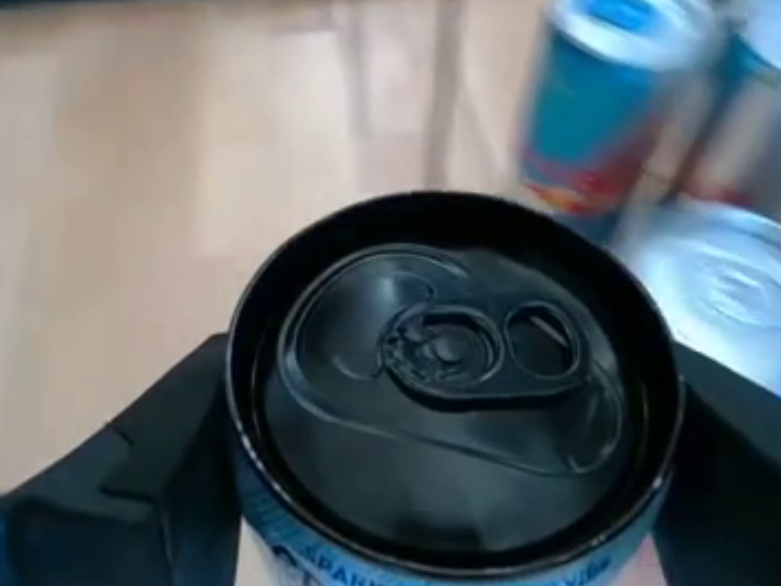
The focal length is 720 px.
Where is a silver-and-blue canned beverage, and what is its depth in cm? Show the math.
Position in the image: (636, 23)
Endpoints: (535, 73), (673, 115)
Apparent span = √((673 − 535)² + (115 − 73)²) = 144 px
Actual span ≈ 4.6 cm
Depth = focal length × actual span ÷ apparent span = 720 × 4.6 ÷ 144 = 23.0 cm
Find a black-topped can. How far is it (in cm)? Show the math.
Position in the image: (454, 390)
Endpoints: (233, 422), (680, 422)
Apparent span = 680 − 233 = 447 px
Actual span ≈ 5.1 cm
Depth = focal length × actual span ÷ apparent span = 720 × 5.1 ÷ 447 = 8.2 cm
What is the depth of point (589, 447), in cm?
8.2
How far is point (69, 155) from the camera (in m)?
0.440
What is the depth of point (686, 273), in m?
0.184
